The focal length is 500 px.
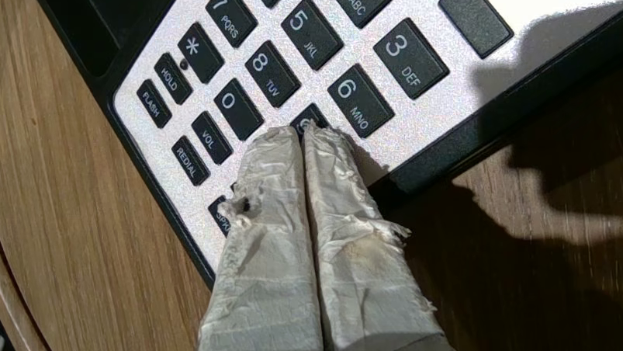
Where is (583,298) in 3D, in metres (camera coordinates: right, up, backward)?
(0.074, -0.034, -0.145)

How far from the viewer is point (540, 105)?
0.340ft

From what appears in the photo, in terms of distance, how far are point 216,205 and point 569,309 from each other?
0.344 feet

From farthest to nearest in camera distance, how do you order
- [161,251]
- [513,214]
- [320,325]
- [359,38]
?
[161,251] > [513,214] > [359,38] > [320,325]

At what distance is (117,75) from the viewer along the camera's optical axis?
0.537 feet

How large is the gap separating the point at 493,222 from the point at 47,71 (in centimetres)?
20.7

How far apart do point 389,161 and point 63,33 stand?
0.132 metres

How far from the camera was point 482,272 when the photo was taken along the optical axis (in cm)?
15.6

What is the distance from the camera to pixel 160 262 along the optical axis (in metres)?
0.214

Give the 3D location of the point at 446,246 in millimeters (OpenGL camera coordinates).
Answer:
(41, -22, -159)

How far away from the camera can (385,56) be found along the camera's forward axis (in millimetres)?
114

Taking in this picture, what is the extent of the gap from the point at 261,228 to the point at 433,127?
4.6cm

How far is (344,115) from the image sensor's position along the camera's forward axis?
0.122 metres

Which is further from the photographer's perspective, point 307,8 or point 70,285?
point 70,285

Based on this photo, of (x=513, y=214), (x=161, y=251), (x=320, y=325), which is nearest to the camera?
(x=320, y=325)

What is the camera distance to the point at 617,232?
0.453ft

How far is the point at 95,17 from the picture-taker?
0.592ft

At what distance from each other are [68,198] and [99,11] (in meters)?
0.101

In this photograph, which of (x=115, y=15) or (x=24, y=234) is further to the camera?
(x=24, y=234)

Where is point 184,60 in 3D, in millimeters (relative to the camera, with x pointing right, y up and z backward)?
(-38, 34, -145)

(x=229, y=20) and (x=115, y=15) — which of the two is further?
(x=115, y=15)

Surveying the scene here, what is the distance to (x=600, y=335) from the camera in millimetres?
144

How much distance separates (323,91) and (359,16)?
0.020m
